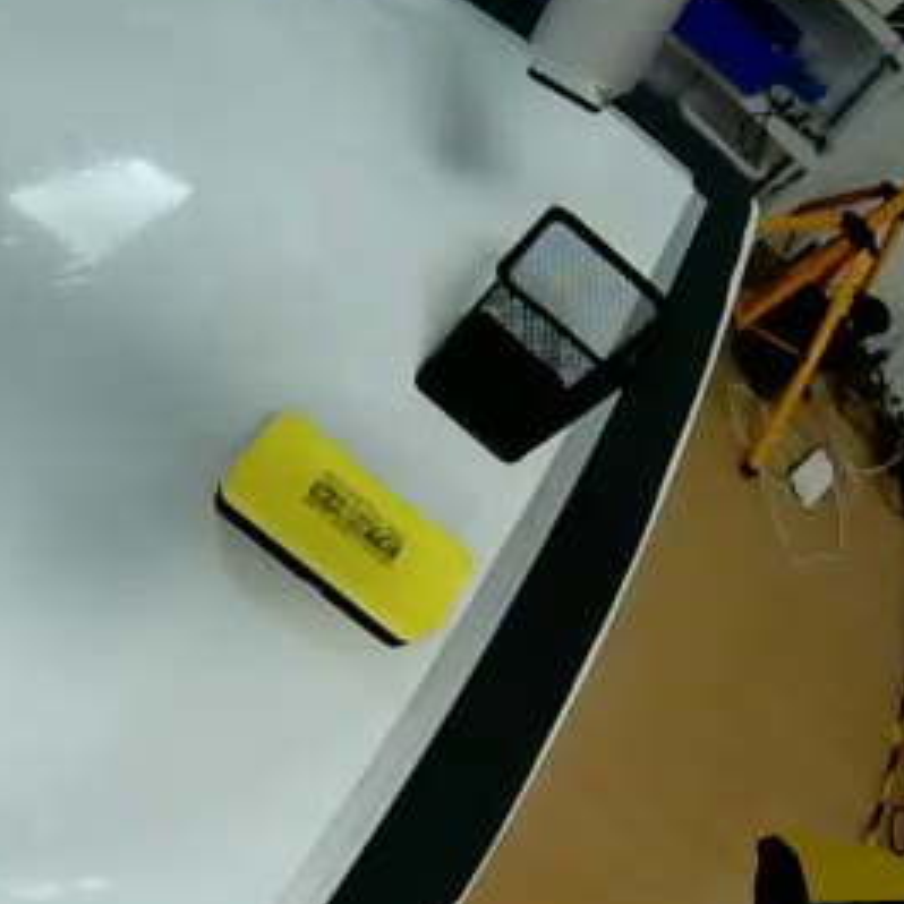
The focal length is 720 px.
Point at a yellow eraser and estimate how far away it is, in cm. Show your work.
Location: (293, 487)
Edges: (247, 453), (450, 612)
Apparent span = √((450 - 247)² + (612 - 453)²) = 258 px
Physical span ≈ 10.9 cm
Distance = focal length × physical span / apparent span = 720 × 10.9 / 258 = 30.4 cm
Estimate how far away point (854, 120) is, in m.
1.448
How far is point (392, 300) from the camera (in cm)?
38.4
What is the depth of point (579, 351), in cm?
28.6
